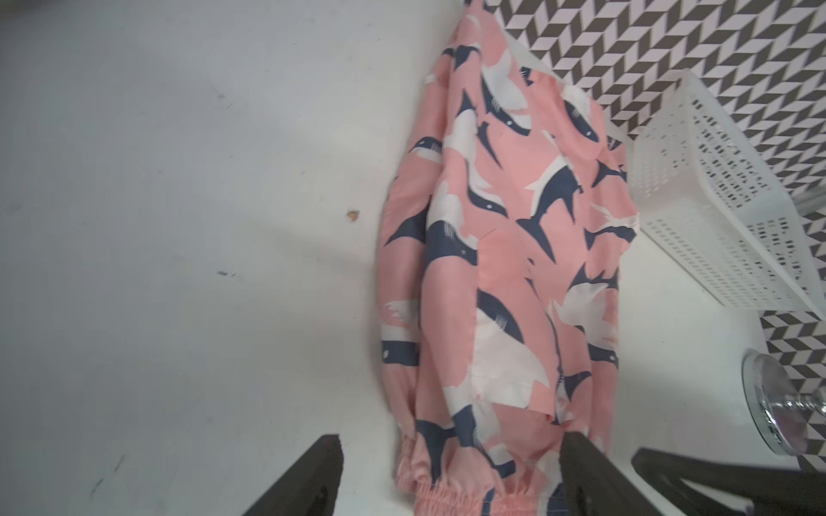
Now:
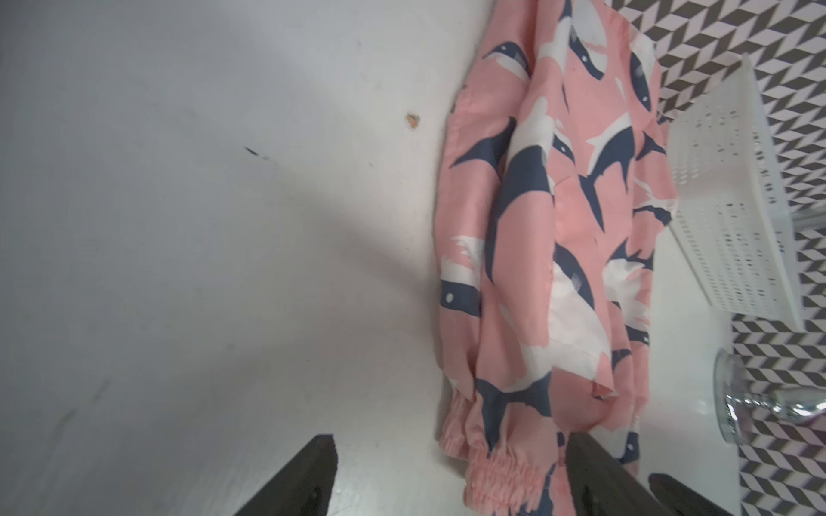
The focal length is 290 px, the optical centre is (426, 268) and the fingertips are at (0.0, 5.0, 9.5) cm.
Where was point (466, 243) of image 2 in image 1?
[397, 306]
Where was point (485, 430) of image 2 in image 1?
[431, 465]
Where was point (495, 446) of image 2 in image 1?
[437, 479]
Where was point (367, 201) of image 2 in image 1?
[316, 288]
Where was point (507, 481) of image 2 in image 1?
[449, 510]
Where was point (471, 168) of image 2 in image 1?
[398, 245]
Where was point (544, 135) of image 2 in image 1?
[448, 210]
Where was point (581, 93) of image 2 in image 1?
[512, 150]
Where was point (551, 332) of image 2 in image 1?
[476, 370]
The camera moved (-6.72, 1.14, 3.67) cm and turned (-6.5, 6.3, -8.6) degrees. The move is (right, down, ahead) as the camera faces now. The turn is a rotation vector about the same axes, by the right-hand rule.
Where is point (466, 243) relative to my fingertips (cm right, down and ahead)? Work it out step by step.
In image 1: (397, 306)
Lens distortion: small
Without the rotation = (397, 306) rotated by (6.5, -6.3, 8.6) degrees = (362, 266)
Shift in x = 362 − 466 = -104 px
Pixels from centre = 362 − 426 = -64 px
Depth = (focal length × move right − pixels from centre × move ahead) ÷ shift = (290 × (-6.72) − (-64) × 3.67) ÷ (-104) = (-1948.8 − (-234.88)) ÷ (-104) = -1713.92 ÷ (-104) = 16.5 cm
Right of the camera = (x − centre x) × depth ÷ focal length = (466 − 426) × 16.5 ÷ 290 = 2.3 cm
Down from the camera = (y − centre y) × depth ÷ focal length = (243 − 268) × 16.5 ÷ 290 = -1.4 cm
Offset = (right, down, depth) − fingertips = (2.3, -1.4, 16.5) − (0.0, 5.0, 9.5) = (2.3, -6.4, 7.0) cm
If I closed now, would that point be between the fingertips? no
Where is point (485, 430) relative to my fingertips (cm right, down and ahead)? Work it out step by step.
In image 1: (431, 465)
Lens distortion: small
Without the rotation = (431, 465) rotated by (6.5, -6.3, 8.6) degrees = (374, 418)
Shift in x = 374 − 485 = -111 px
Pixels from centre = 374 − 426 = -52 px
Depth = (focal length × move right − pixels from centre × move ahead) ÷ shift = (290 × (-6.72) − (-52) × 3.67) ÷ (-111) = (-1948.8 − (-190.84)) ÷ (-111) = -1757.96 ÷ (-111) = 15.8 cm
Right of the camera ≈ 3.2 cm
Down from the camera ≈ 8.2 cm
Offset = (right, down, depth) − fingertips = (3.2, 8.2, 15.8) − (0.0, 5.0, 9.5) = (3.2, 3.2, 6.3) cm
If I closed now, would that point be between the fingertips? no
